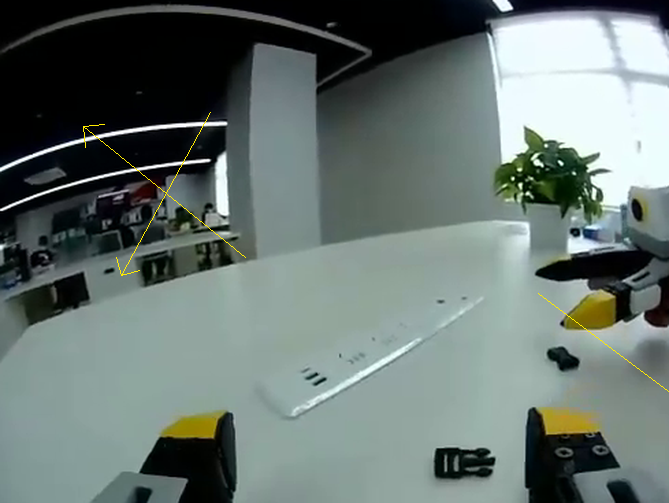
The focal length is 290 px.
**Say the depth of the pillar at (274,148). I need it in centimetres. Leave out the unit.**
239.7

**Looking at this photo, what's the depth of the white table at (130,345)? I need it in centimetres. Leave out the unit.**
28.9

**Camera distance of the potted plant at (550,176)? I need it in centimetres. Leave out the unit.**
63.2

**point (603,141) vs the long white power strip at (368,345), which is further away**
point (603,141)

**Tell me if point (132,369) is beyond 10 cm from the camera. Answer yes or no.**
Yes

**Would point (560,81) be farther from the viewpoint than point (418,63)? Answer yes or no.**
No

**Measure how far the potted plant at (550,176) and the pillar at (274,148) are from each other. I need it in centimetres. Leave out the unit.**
220.2

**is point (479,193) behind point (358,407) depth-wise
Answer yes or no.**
Yes

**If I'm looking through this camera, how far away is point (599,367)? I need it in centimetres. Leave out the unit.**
14.9

